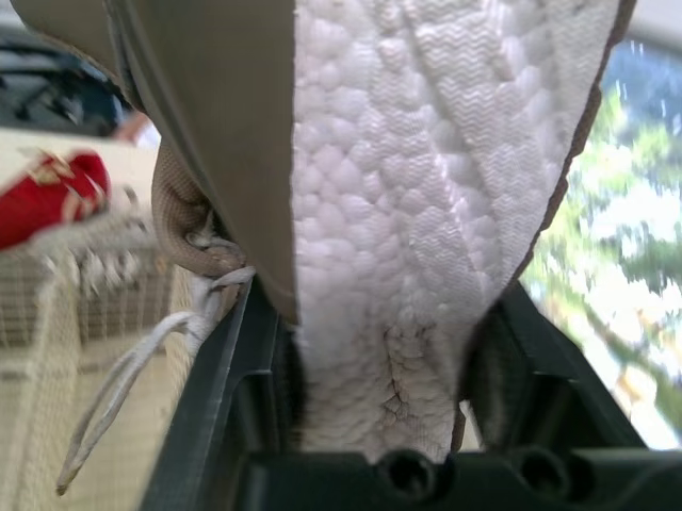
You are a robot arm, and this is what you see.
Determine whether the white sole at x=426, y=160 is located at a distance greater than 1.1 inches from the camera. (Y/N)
Y
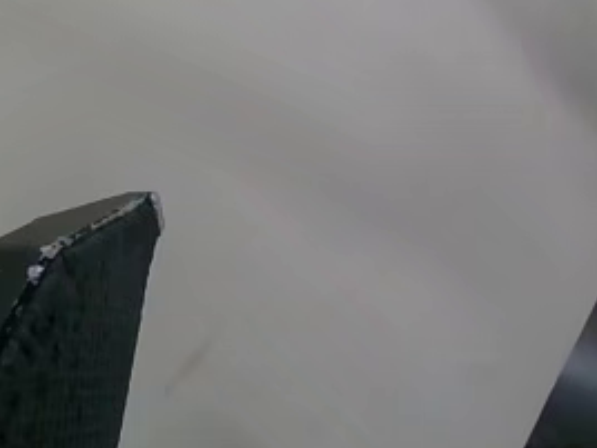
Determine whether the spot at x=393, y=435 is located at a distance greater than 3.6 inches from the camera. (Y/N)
Y
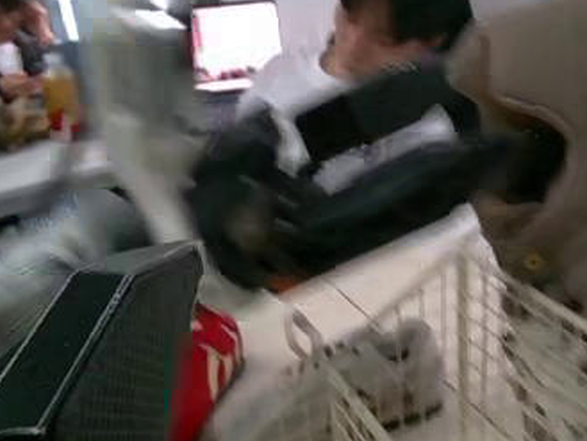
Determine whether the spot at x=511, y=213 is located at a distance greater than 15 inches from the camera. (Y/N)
N
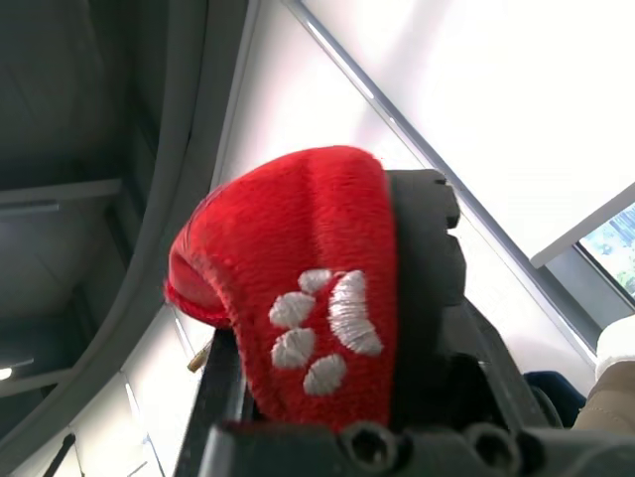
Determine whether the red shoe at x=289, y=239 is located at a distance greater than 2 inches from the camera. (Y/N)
Y
